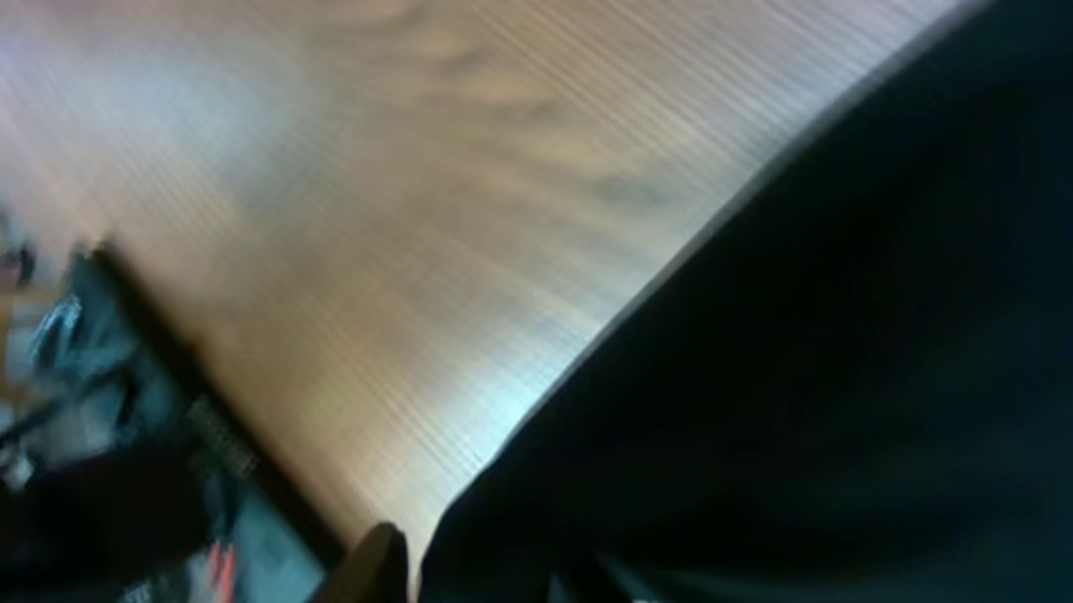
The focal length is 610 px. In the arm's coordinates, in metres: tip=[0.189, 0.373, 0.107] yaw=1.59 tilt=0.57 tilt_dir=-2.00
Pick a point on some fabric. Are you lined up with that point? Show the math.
Fabric: pixel (796, 446)
Spot straight below the gripper: (651, 386)
Gap right in the picture: about 0.042 m
Gap up in the picture: about -0.012 m
Picture right, in the arm's axes = (cos(yaw), sin(yaw)) = (cos(1.59), sin(1.59)) = (-0.019, 1.000)
Picture up, in the arm's axes = (-sin(yaw), cos(yaw)) = (-1.000, -0.019)
Move = gap right * picture right + gap up * picture up = 0.042 * (-0.019, 1.000) + (-0.012) * (-1.000, -0.019) = (0.011, 0.042) m
Goal = tip + move = (0.189, 0.373) + (0.011, 0.042) = (0.200, 0.415) m
Distance to move = sqrt(0.011^2 + 0.042^2) = 0.043 m
Lined up (within 0.02 m)? 0.043 >= 0.02, so no
